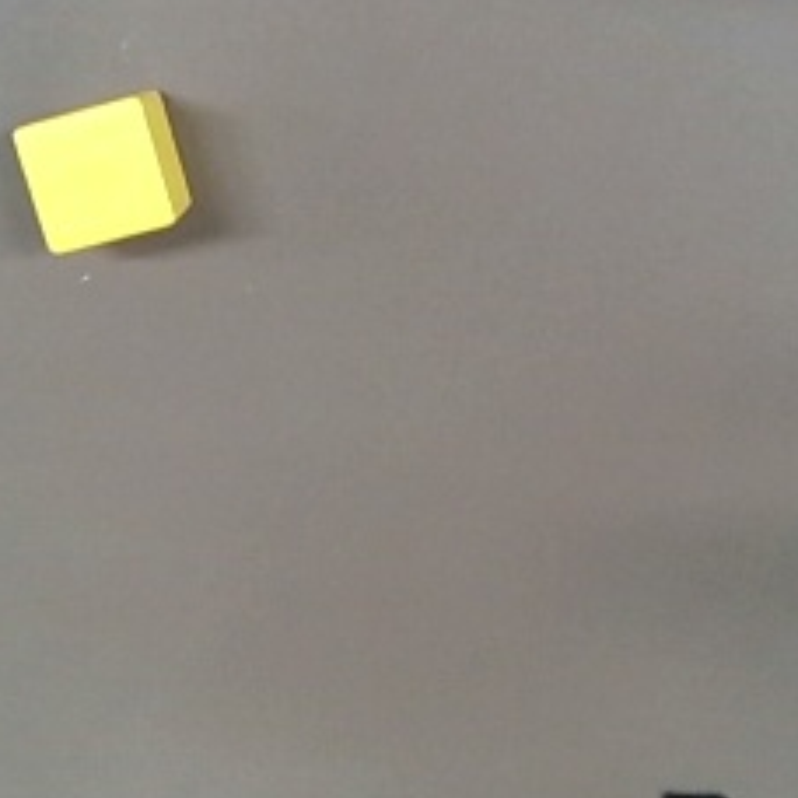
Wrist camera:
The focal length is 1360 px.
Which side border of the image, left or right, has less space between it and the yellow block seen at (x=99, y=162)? Left.
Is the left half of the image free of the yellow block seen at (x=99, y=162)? No.
